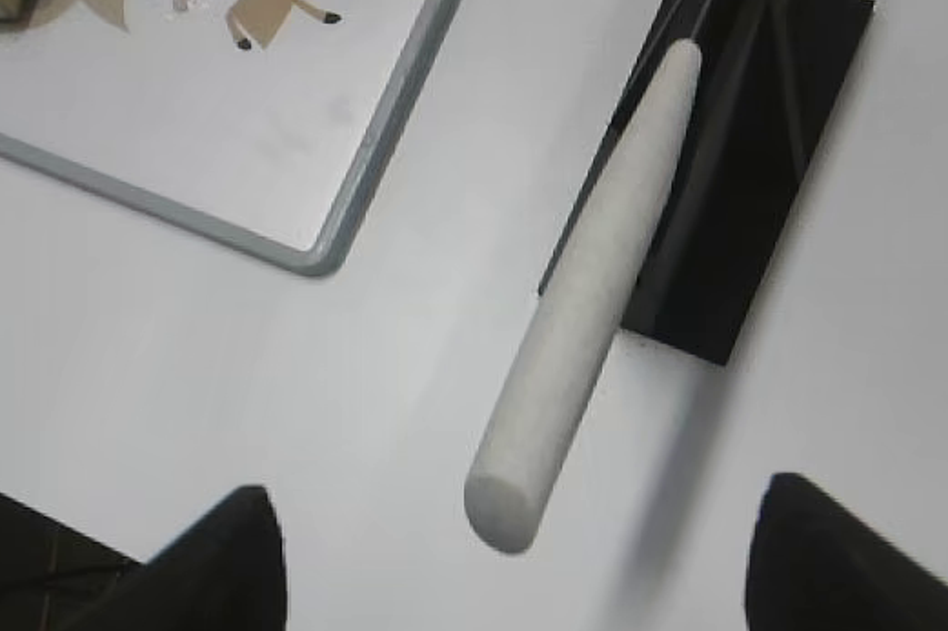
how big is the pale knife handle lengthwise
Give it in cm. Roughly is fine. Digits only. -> 13
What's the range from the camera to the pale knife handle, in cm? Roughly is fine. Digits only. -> 20
